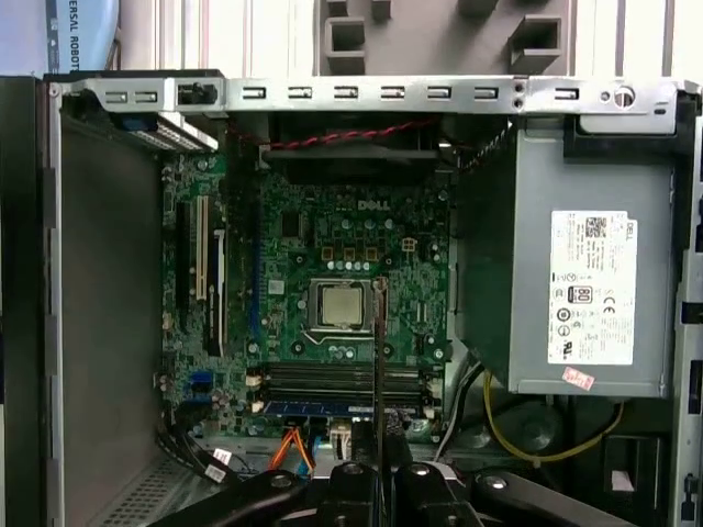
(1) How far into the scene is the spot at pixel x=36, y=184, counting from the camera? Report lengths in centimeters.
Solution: 21.7 cm
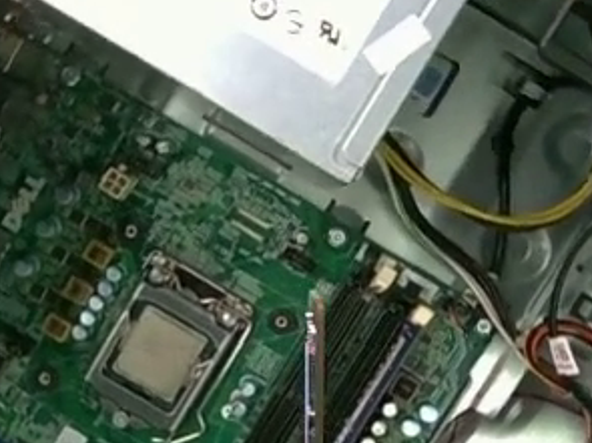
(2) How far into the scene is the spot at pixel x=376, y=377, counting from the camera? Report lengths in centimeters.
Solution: 32.9 cm
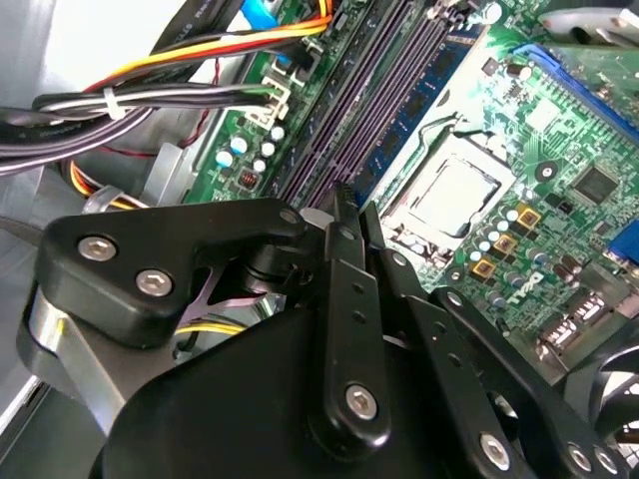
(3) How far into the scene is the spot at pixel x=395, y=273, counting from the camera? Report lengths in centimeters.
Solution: 12.0 cm
